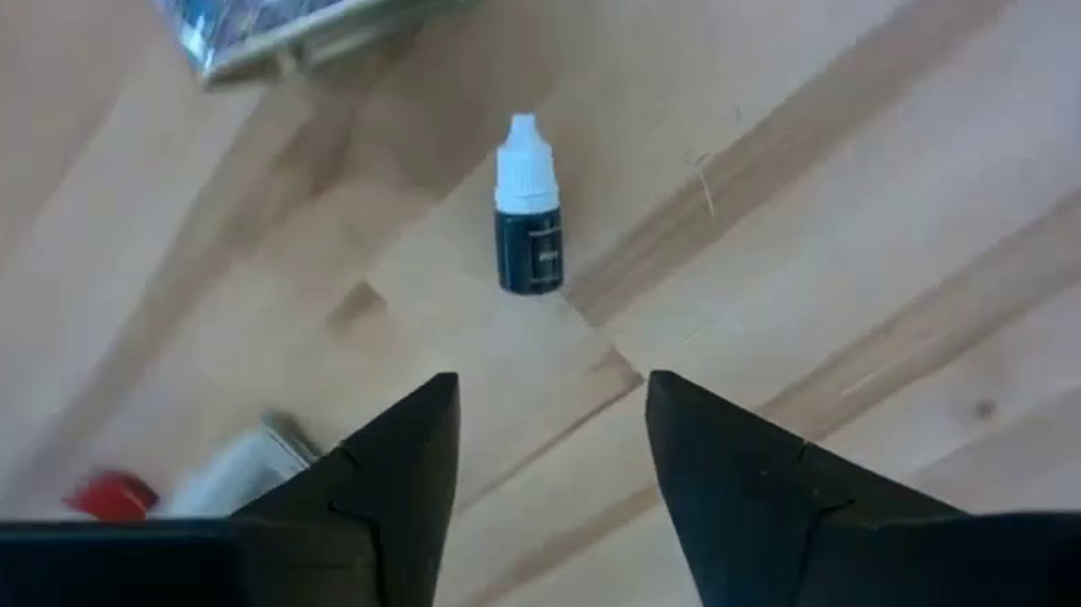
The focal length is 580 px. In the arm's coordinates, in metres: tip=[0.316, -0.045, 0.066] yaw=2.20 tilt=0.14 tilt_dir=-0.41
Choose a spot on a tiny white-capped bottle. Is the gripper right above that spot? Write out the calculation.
Tiny white-capped bottle: pixel (528, 217)
Spot straight below the gripper: (577, 265)
Gap right in the picture ≈ -0.014 m
Gap up in the picture ≈ 0.019 m
Picture right, in the arm's axes = (cos(yaw), sin(yaw)) = (cos(2.20), sin(2.20)) = (-0.589, 0.808)
Picture up, in the arm's axes = (-sin(yaw), cos(yaw)) = (-0.808, -0.589)
Move = gap right × picture right + gap up × picture up = -0.014 × (-0.589, 0.808) + 0.019 × (-0.808, -0.589) = (-0.007, -0.023) m
New position = tip + move = (0.316, -0.045) + (-0.007, -0.023) = (0.309, -0.068) m
Length of the move = √((-0.007)² + (-0.023)²) = 0.024 m
Lined up (within 0.02 m)? 0.024 ≥ 0.02, so no
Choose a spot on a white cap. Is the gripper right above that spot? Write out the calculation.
White cap: pixel (524, 180)
Spot straight below the gripper: (577, 265)
Gap right in the picture ≈ -0.016 m
Gap up in the picture ≈ 0.029 m
Picture right, in the arm's axes = (cos(yaw), sin(yaw)) = (cos(2.20), sin(2.20)) = (-0.589, 0.808)
Picture up, in the arm's axes = (-sin(yaw), cos(yaw)) = (-0.808, -0.589)
Move = gap right × picture right + gap up × picture up = -0.016 × (-0.589, 0.808) + 0.029 × (-0.808, -0.589) = (-0.014, -0.030) m
New position = tip + move = (0.316, -0.045) + (-0.014, -0.030) = (0.302, -0.075) m
Length of the move = √((-0.014)² + (-0.030)²) = 0.033 m
Lined up (within 0.02 m)? 0.033 ≥ 0.02, so no
